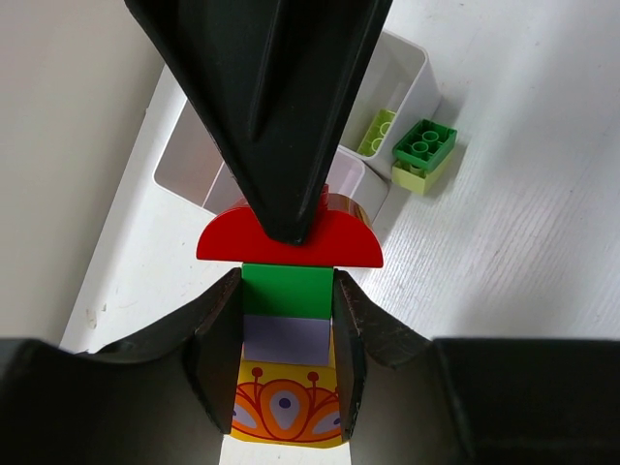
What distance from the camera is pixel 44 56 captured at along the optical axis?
44.7 centimetres

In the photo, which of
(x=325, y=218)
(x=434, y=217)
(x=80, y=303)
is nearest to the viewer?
(x=325, y=218)

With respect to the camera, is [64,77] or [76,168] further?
[76,168]

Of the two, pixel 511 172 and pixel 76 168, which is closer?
pixel 511 172

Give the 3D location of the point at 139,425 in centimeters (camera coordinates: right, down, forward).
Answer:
(-2.5, 2.9, 5.8)

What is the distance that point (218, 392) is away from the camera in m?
0.099

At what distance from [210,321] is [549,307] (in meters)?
0.289

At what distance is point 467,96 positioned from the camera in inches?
13.25

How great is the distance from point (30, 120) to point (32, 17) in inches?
4.50

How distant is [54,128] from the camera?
0.485 m

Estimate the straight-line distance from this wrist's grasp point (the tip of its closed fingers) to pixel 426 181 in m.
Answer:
0.208

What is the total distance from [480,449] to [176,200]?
50.8cm

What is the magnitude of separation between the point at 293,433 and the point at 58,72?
520 mm

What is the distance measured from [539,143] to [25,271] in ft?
2.070

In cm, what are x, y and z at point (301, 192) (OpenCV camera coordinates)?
(0.0, -1.3, 11.2)

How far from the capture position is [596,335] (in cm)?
27.2

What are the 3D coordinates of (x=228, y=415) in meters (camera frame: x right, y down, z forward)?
(-0.022, 0.052, 0.111)

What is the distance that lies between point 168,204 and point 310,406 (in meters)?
0.425

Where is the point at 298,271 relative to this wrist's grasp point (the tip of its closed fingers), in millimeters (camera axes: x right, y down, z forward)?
(4, -5, -19)

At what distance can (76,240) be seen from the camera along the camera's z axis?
565mm

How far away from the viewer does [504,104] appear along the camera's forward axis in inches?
12.64

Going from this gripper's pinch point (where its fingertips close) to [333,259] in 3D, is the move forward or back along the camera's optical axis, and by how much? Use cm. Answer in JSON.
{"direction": "back", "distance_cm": 2.2}

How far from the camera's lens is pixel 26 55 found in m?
0.435

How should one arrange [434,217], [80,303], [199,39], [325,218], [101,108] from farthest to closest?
[80,303], [101,108], [434,217], [325,218], [199,39]

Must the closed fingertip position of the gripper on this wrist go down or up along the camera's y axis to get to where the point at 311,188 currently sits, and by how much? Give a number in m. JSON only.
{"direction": "up", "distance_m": 0.031}

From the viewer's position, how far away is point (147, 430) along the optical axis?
61 millimetres
